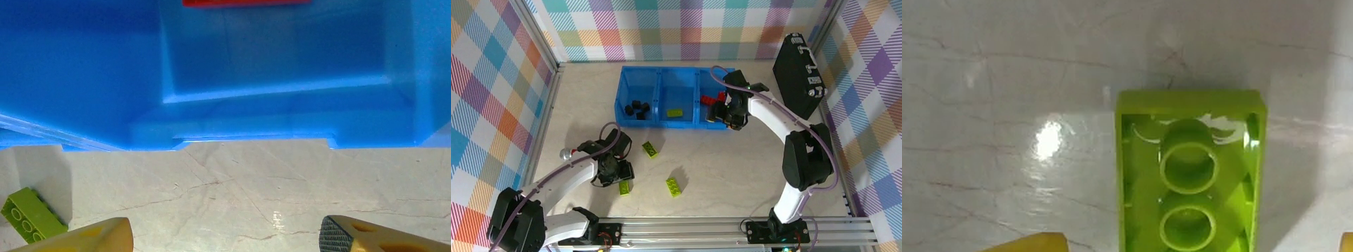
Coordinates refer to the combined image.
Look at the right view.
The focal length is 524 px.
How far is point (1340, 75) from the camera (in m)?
0.12
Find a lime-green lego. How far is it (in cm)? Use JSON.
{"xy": [1189, 228], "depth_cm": 12.2}
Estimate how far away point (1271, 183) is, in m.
0.13
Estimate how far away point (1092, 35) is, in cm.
11.4
